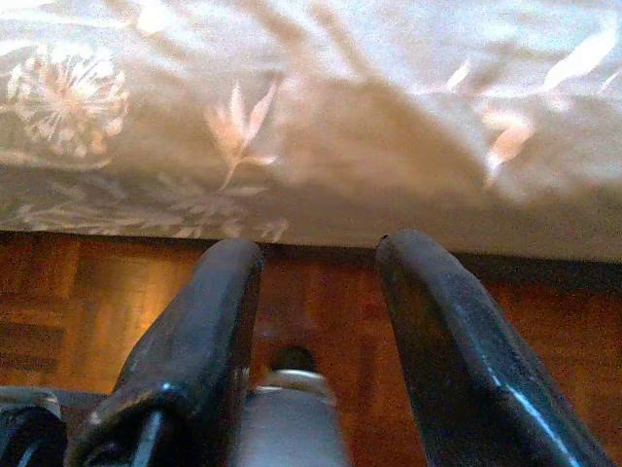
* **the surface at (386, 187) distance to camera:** 30.5 cm.
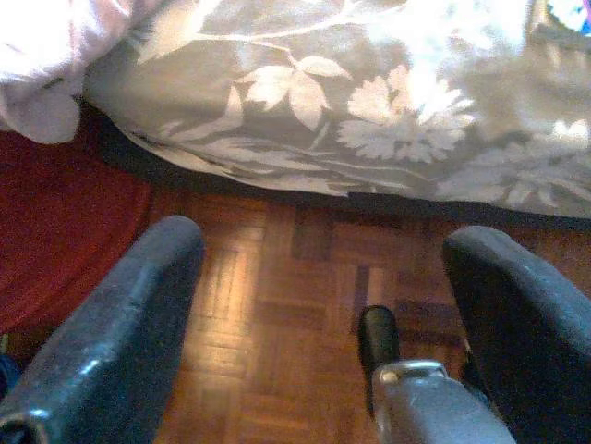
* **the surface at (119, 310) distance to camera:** 6.0 cm.
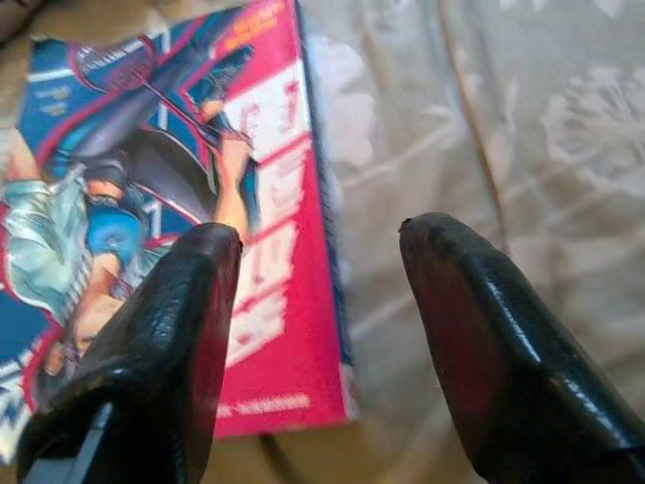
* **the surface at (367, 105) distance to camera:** 17.6 cm.
